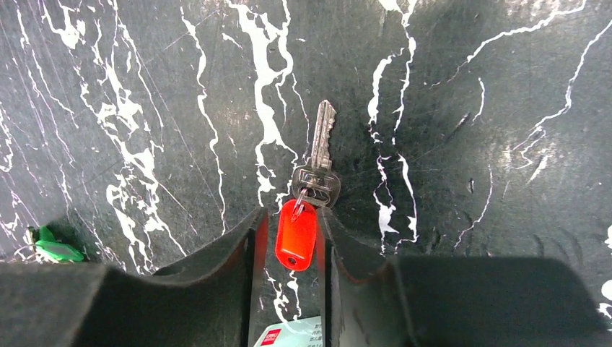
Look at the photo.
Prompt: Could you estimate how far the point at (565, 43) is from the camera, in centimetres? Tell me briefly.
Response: From the viewpoint of this photo, the point at (565, 43) is 9.8 centimetres away.

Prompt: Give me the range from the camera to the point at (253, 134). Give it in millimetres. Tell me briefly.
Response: Relative to the camera, the point at (253, 134) sits at a depth of 159 millimetres.

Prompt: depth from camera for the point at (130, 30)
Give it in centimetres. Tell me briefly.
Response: The point at (130, 30) is at a depth of 16.2 centimetres.

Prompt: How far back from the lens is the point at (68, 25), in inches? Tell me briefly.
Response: The depth of the point at (68, 25) is 7.0 inches.

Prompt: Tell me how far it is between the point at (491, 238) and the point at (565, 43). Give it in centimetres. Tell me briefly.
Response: The distance of the point at (491, 238) from the point at (565, 43) is about 7.7 centimetres.

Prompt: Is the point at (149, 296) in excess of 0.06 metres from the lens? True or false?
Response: False.

